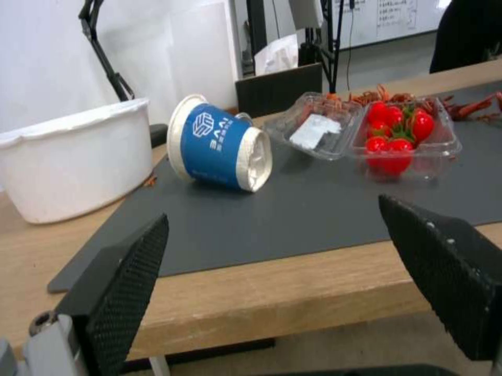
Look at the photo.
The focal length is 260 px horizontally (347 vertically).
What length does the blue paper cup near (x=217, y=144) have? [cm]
13.0 cm.

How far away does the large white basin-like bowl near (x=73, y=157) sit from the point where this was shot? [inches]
12.3 in.

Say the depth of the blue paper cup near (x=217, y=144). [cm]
29.3 cm.

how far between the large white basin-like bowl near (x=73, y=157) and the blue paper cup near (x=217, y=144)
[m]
0.182 m.

